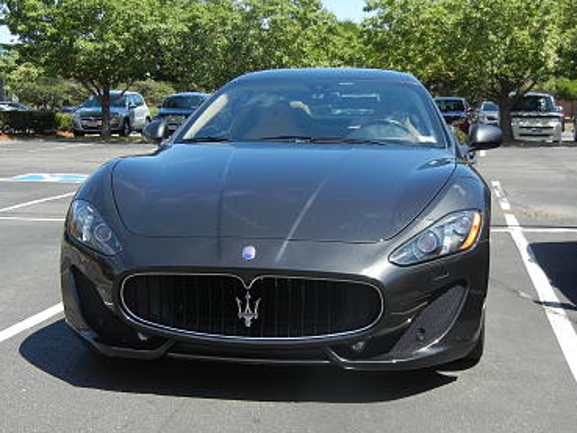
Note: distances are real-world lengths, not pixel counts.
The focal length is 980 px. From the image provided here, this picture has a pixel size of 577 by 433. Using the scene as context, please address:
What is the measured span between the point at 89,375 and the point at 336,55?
36368 millimetres

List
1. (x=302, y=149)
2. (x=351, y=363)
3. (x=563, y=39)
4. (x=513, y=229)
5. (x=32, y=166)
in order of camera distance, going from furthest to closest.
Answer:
1. (x=563, y=39)
2. (x=32, y=166)
3. (x=513, y=229)
4. (x=302, y=149)
5. (x=351, y=363)

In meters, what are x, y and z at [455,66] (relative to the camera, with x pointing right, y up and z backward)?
(5.89, 5.28, -34.60)

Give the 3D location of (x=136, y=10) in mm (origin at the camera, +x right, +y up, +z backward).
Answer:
(-5333, 7248, -34792)

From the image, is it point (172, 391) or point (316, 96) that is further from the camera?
point (316, 96)

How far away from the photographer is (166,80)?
38321 millimetres

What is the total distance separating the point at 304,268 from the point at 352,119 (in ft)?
6.17

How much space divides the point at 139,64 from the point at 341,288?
32.5 meters

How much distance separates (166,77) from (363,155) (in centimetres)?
3335

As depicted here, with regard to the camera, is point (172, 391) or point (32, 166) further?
point (32, 166)

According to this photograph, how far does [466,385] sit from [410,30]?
109 feet

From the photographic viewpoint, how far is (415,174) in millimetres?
4594

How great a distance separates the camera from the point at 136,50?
35167mm

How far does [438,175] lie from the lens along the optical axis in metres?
4.59

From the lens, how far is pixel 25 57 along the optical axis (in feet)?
114

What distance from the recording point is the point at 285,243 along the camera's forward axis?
4047mm

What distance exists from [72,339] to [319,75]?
2.28 m

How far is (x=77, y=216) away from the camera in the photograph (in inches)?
178

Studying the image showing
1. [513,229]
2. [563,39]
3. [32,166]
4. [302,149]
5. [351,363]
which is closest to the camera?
[351,363]

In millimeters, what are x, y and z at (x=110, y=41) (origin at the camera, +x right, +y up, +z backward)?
(-6109, 5992, -33866)

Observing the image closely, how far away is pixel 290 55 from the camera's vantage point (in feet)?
127

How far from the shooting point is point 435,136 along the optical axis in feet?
17.9
